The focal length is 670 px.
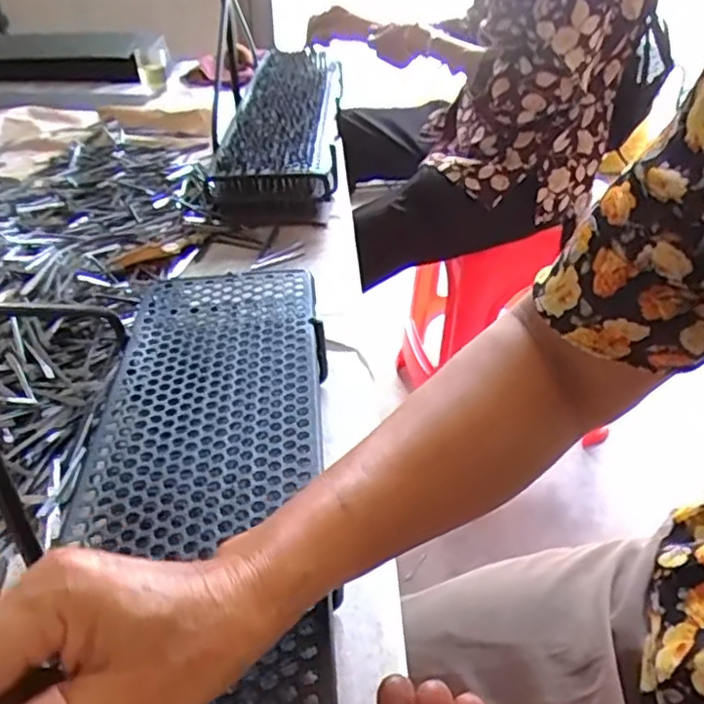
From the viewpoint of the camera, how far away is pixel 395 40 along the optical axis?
3.505ft

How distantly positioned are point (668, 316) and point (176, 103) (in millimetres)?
1274

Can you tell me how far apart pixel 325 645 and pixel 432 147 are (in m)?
1.070

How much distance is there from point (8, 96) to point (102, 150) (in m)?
0.463

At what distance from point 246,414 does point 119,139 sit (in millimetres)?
818

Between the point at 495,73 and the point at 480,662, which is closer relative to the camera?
the point at 480,662

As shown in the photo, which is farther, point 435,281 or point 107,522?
point 435,281

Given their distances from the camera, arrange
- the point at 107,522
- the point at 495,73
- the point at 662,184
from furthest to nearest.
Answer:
the point at 495,73
the point at 107,522
the point at 662,184

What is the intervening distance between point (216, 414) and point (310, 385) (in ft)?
0.218

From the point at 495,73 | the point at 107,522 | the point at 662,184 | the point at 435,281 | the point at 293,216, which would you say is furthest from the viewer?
the point at 435,281

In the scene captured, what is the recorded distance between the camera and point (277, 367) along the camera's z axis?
1.577ft

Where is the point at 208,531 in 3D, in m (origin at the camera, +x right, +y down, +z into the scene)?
(-0.078, 0.098, 0.362)

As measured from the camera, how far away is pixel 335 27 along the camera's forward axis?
4.021 ft

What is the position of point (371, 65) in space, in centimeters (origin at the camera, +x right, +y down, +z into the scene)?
(3.9, -55.1, 128.4)

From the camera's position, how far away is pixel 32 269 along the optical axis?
67.6 centimetres

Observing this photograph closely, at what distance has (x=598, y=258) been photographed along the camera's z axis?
1.021ft

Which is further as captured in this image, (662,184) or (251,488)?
(251,488)

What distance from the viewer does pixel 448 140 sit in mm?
1206

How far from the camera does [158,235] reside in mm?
788

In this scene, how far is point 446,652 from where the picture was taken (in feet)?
1.420

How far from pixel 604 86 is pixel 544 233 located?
0.805 feet

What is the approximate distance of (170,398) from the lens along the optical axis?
0.459 metres

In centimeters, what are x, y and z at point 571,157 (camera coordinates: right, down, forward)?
(34.1, -30.2, 103.4)
